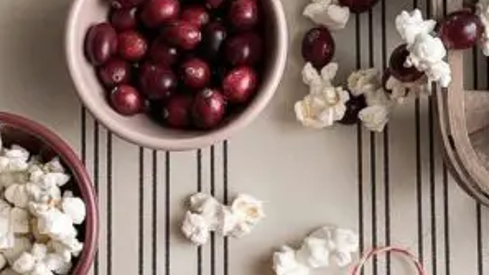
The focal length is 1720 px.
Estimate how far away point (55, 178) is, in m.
0.812
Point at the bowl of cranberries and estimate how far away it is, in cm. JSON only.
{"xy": [176, 41], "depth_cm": 82.0}
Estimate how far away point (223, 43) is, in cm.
82.6
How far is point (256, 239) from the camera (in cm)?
86.2
